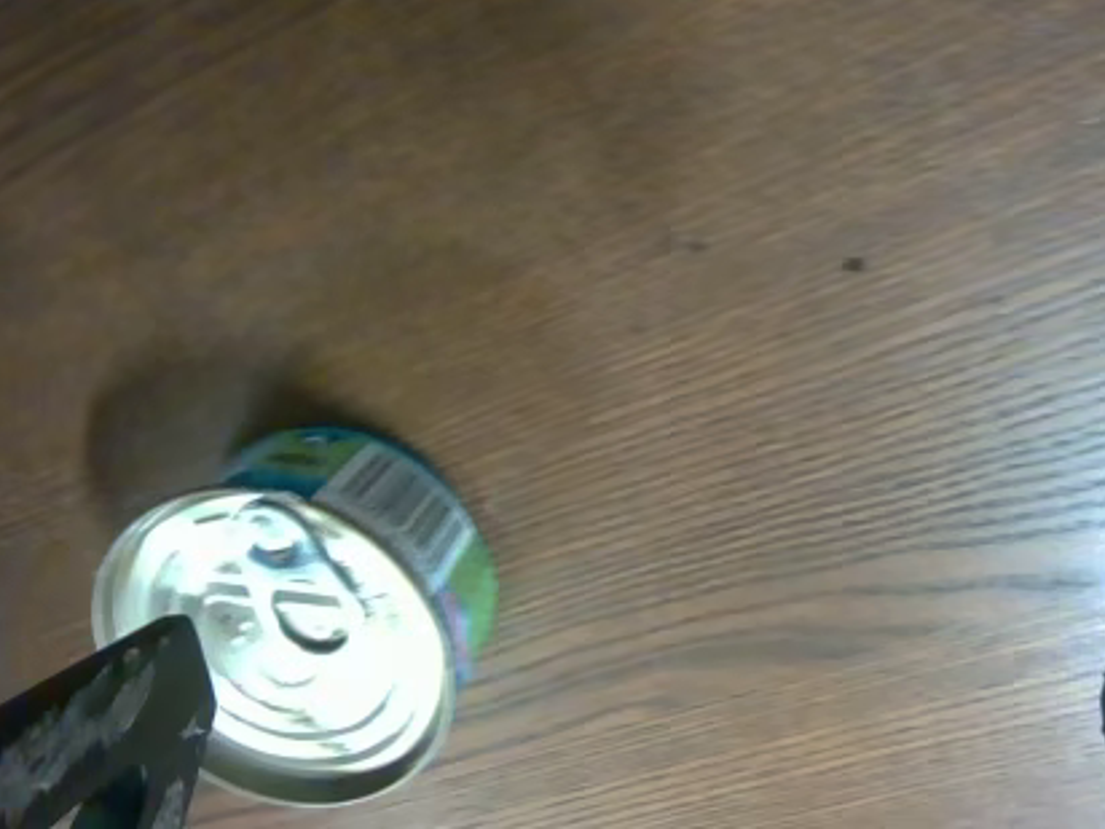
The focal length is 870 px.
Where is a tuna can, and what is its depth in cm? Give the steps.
Location: (323, 559)
Edges: (211, 489), (432, 755)
Size in the image = sqrt((432 - 211)**2 + (755 - 489)**2) = 346 px
Actual size ~ 6.9 cm
Distance = focal length * actual size / size in the image = 870 * 6.9 / 346 = 17.3 cm
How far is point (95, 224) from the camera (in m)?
0.188
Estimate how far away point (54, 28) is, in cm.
17.6
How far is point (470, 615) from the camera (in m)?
0.183
